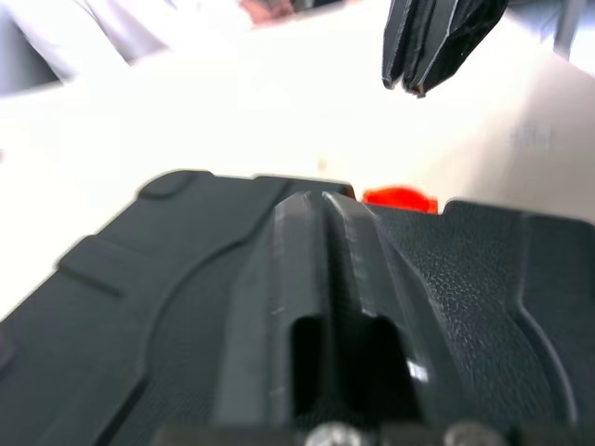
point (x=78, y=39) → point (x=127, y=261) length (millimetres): 817
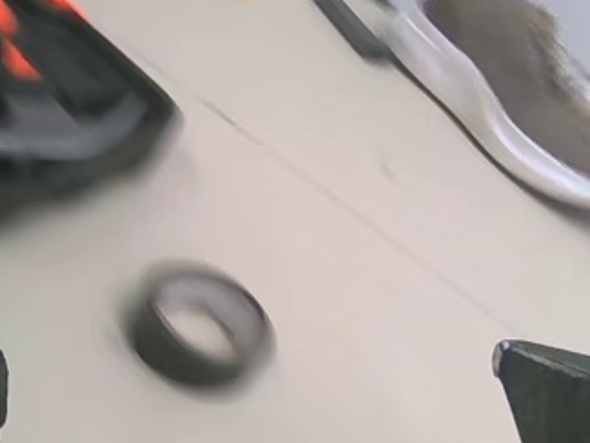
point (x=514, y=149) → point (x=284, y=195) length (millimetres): 210
